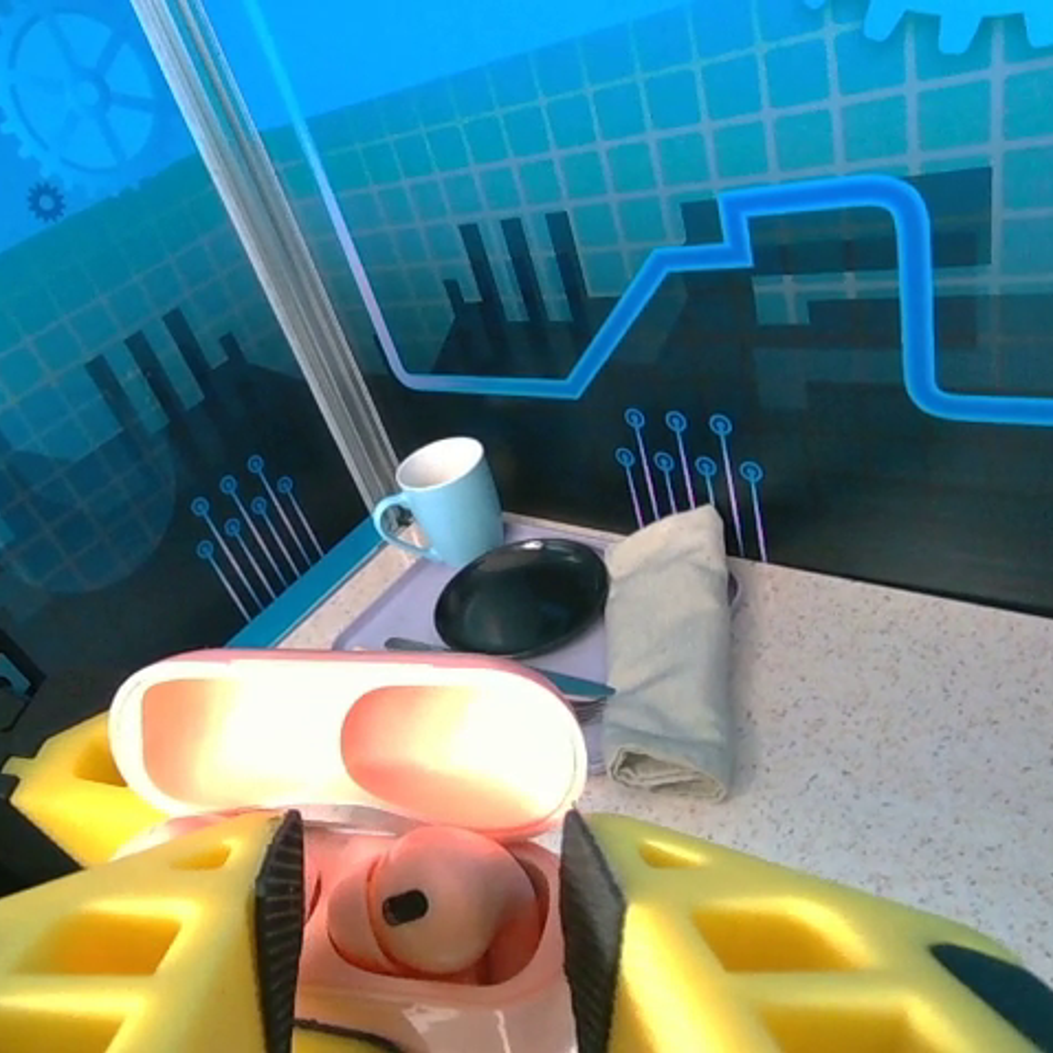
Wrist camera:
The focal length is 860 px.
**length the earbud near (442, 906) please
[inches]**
Around 0.9 in, longest side.

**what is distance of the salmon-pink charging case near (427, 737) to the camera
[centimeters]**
10.3 cm or so.

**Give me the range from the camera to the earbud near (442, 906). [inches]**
Estimated at 3.7 in.

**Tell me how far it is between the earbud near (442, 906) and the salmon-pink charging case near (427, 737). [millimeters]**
Looks like 19 mm.

